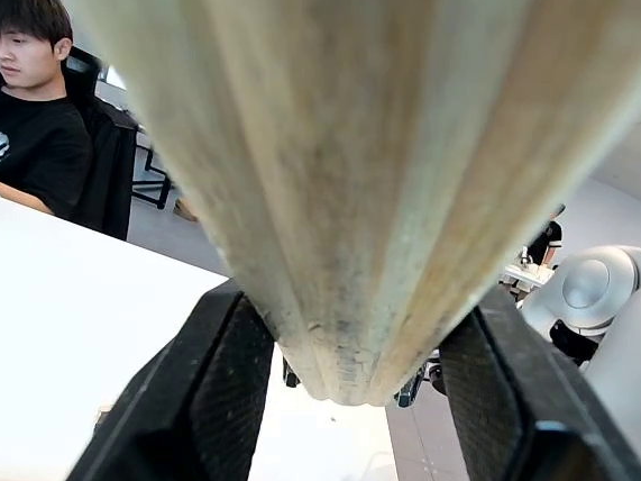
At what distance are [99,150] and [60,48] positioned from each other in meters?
0.241

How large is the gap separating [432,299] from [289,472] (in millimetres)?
357

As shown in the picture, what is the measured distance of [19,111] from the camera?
886mm

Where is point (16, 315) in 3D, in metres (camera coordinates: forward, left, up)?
(0.402, 0.341, -0.085)

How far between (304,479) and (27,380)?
0.278m

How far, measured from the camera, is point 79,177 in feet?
3.009

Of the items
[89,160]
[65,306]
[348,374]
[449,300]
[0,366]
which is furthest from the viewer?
[89,160]

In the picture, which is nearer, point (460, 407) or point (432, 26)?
point (432, 26)

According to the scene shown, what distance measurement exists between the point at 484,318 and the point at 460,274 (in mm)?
14

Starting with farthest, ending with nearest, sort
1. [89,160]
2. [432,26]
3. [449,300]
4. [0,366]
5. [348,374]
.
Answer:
1. [89,160]
2. [0,366]
3. [348,374]
4. [449,300]
5. [432,26]

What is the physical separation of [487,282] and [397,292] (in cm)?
1.6

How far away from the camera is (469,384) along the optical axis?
2.51 inches

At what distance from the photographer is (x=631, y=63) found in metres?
0.032

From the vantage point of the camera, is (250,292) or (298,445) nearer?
(250,292)

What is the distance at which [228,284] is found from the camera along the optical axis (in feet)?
0.253

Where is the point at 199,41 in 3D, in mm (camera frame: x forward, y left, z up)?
(35, 12, 20)

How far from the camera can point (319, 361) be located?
0.086 meters

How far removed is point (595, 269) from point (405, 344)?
12.53 inches

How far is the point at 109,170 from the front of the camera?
39.04 inches

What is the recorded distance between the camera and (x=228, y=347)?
6.2cm

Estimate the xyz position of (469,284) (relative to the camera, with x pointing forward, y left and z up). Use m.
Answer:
(0.057, -0.026, -0.008)

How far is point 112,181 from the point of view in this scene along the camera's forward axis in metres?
1.025

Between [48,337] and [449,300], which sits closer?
[449,300]
